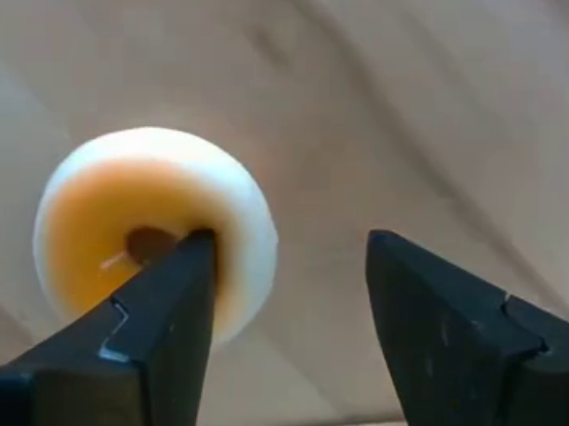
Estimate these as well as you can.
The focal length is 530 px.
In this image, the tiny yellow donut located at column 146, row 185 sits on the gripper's left.
